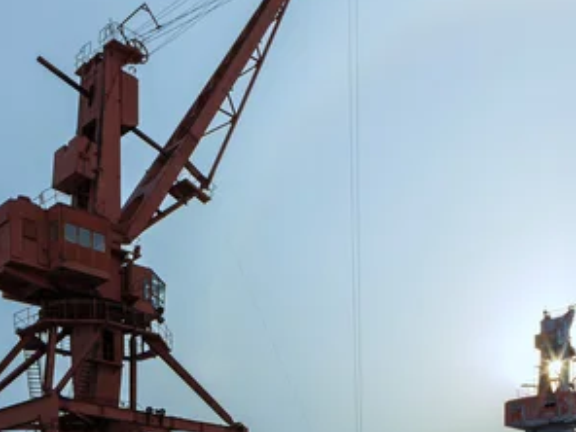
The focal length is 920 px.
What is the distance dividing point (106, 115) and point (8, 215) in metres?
8.45

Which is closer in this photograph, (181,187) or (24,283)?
(24,283)

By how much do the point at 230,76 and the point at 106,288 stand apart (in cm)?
1502

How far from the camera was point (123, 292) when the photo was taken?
1747 inches

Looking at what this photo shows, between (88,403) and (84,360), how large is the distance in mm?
3518

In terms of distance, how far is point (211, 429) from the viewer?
43.0 metres

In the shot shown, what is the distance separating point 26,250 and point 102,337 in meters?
5.92

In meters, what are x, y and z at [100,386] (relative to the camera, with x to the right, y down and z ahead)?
(-8.65, 7.90, 43.14)

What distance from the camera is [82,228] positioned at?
138ft

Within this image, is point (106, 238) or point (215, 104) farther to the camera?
point (215, 104)

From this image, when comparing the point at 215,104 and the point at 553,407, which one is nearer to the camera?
the point at 215,104

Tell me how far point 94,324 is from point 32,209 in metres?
5.90

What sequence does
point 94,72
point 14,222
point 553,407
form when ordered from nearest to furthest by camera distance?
point 14,222
point 94,72
point 553,407

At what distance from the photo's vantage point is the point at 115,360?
1721 inches

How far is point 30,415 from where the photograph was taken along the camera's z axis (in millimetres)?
38250

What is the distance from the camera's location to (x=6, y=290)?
43649 millimetres

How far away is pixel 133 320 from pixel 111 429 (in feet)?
17.0

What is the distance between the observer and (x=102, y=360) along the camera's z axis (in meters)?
43.1

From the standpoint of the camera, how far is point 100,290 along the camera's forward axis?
143 feet

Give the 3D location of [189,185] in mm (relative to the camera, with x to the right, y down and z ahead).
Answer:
(-5275, -1601, 50644)

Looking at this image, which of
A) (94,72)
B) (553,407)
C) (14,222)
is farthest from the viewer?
(553,407)

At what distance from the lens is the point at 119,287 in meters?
44.5

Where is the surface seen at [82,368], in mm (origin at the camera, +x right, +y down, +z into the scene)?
(-9370, 7022, 42834)
